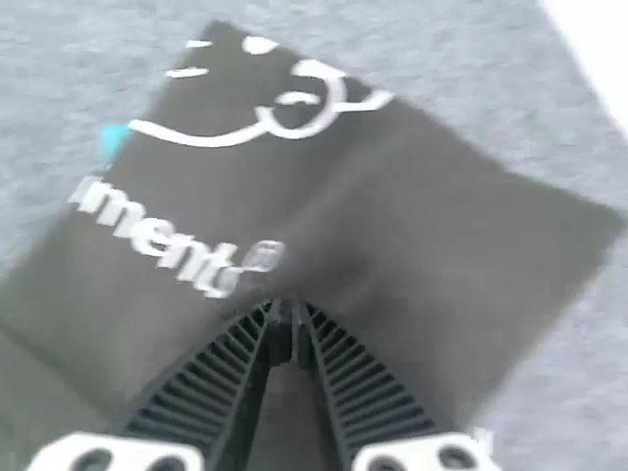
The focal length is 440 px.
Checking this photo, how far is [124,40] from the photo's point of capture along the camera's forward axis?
25.0cm

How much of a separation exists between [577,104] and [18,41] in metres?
0.354

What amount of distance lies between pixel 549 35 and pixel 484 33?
0.184ft

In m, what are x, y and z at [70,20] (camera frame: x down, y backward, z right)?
(-0.120, -0.246, -0.141)

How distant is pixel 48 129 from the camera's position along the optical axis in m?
0.225

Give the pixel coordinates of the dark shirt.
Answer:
(392, 226)

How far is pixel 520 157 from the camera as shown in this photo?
0.956 ft

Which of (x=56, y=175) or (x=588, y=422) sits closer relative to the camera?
(x=56, y=175)

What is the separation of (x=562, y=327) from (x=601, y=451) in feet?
0.227

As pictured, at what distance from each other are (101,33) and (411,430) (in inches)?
10.37

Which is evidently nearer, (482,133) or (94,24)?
(94,24)

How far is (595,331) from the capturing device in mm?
265

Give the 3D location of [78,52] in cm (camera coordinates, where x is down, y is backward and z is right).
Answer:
(-10.0, -24.2, -13.4)

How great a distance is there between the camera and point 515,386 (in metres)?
0.243

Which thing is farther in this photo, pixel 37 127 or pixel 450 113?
pixel 450 113

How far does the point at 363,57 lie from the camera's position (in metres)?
0.286

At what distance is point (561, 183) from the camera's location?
0.292 metres

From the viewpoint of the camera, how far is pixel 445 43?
30.6 centimetres
